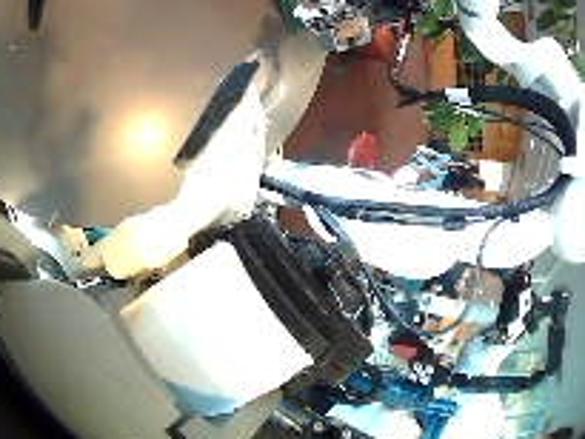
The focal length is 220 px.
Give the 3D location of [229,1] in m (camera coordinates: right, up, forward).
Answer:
(-0.130, 0.349, 0.237)

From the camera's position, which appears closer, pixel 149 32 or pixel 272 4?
pixel 149 32

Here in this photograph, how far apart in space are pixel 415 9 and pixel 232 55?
36.3 centimetres

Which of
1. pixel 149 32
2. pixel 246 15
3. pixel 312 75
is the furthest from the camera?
pixel 312 75

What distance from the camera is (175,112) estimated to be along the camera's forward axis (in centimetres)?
27.5

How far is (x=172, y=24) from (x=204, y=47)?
0.206 ft

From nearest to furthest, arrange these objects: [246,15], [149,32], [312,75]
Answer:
[149,32], [246,15], [312,75]

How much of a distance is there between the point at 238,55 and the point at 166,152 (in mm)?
203

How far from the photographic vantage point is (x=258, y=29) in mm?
297

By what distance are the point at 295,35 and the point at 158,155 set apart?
0.373 m

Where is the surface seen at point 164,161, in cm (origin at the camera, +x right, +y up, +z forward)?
(-19.1, 7.1, 29.2)

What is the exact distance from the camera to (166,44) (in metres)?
0.218

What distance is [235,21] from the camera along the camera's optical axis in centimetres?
26.3

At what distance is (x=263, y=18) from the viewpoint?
11.50 inches

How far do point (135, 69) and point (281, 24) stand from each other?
30.5 cm

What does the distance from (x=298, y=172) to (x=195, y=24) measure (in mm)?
307

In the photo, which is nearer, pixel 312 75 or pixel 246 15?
pixel 246 15

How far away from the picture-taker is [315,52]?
41.4 cm

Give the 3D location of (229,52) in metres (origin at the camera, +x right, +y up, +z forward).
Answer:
(-0.120, 0.266, 0.286)

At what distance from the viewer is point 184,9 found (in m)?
0.204

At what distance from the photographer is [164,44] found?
21.6 cm

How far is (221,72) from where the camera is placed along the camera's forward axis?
0.960 feet
